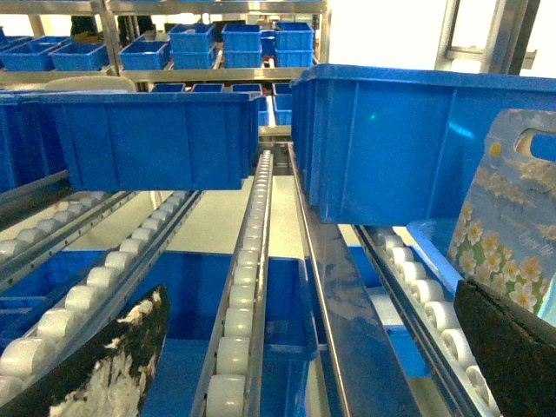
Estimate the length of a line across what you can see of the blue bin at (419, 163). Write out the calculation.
Real size ~ 16.1 cm
Edges: (417, 218), (425, 71)
Apparent size = sqrt((425 - 417)**2 + (218 - 71)**2) = 147 px
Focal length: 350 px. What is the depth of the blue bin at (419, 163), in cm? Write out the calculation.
Distance from the camera = focal length * real size / apparent size = 350 * 16.1 / 147 = 38.3 cm
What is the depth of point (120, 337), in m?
0.075
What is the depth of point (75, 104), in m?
0.572
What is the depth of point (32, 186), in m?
0.569
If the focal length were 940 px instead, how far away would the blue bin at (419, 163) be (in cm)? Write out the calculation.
Distance from the camera = focal length * real size / apparent size = 940 * 16.1 / 147 = 103.0 cm
